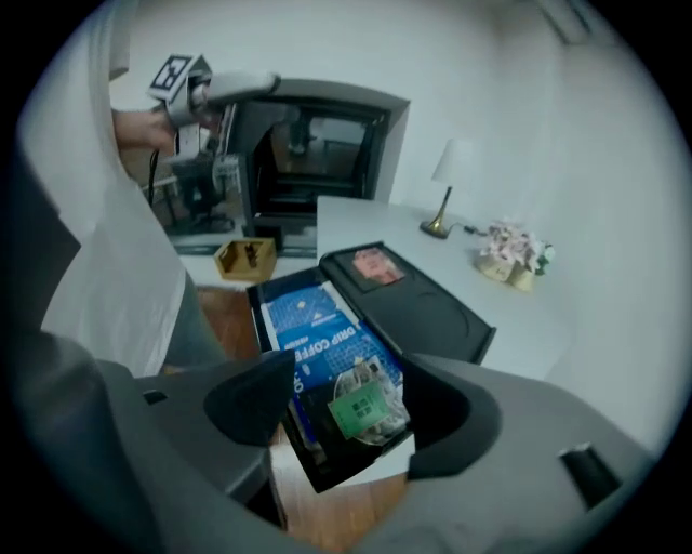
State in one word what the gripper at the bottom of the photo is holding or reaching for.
packet
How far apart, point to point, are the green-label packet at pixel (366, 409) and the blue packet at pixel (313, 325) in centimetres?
about 11.5 cm
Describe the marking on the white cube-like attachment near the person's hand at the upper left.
a black and white square marker
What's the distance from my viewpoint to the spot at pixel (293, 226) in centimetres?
about 134.2 cm
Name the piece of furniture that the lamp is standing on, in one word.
table
